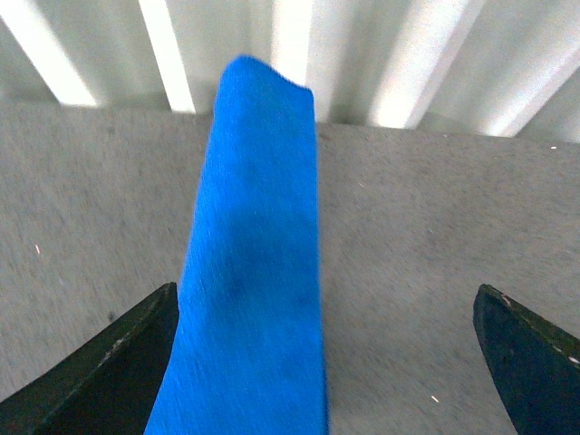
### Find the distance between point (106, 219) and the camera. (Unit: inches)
Maybe 16.1 inches.

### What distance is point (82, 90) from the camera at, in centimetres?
Close to 46.7 centimetres.

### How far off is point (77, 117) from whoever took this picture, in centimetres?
Estimated at 48.2 centimetres.

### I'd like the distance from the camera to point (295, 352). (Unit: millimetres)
It's roughly 228 millimetres from the lens.

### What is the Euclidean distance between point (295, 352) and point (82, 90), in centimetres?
44.4 centimetres

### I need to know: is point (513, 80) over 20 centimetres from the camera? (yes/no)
Yes.

